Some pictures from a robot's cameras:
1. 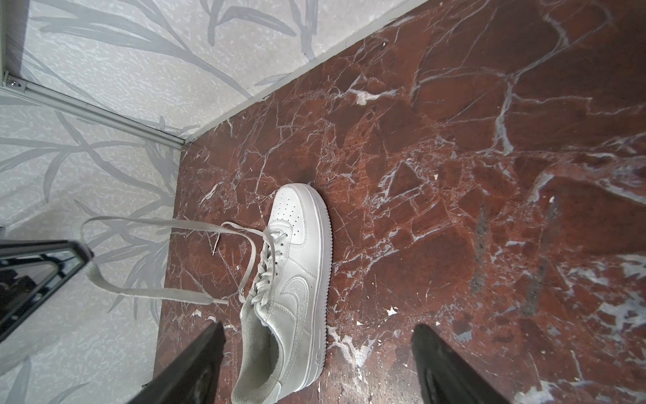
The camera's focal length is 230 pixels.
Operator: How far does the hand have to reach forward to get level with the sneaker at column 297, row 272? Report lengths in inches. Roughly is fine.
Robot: around 7 inches
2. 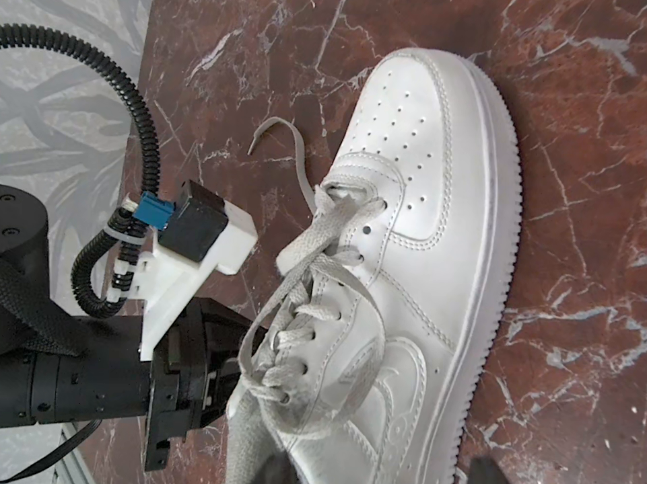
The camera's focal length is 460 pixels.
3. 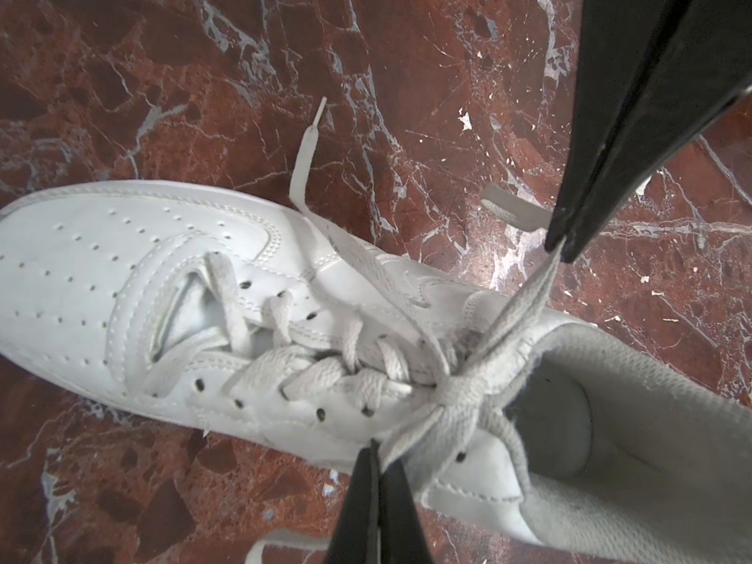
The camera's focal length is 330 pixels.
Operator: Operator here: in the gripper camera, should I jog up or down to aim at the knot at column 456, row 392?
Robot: up
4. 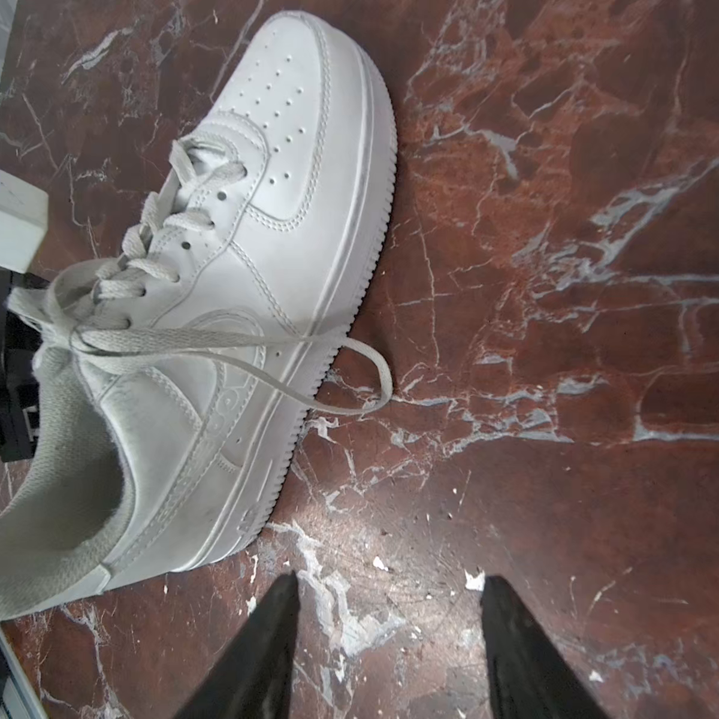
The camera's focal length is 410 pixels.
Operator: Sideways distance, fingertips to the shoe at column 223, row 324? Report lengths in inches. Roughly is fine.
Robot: 3 inches left
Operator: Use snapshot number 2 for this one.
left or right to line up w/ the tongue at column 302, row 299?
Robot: left
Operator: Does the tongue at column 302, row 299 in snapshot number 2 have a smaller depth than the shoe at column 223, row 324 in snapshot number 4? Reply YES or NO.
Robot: NO
